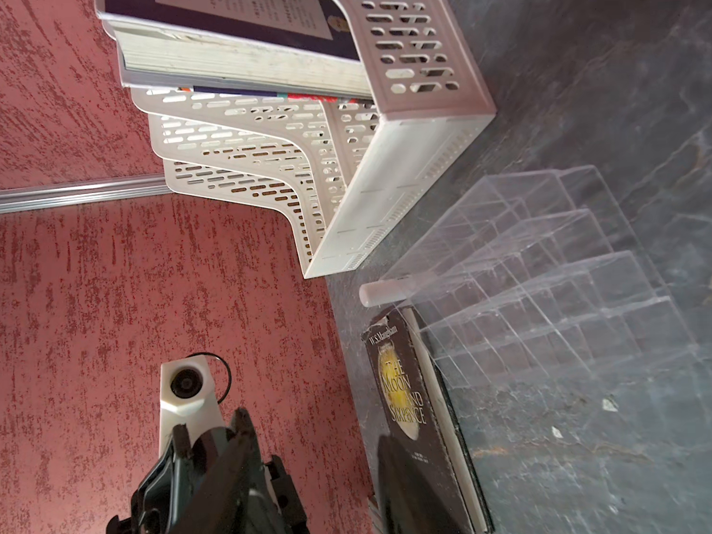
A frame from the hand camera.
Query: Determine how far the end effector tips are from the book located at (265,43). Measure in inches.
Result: ~9.3in
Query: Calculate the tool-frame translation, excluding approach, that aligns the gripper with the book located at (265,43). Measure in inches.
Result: left by 1.3in, up by 4.8in
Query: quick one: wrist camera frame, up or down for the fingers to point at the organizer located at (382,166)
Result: up
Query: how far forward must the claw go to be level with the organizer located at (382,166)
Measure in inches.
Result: ~7.8in
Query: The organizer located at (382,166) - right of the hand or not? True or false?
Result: true
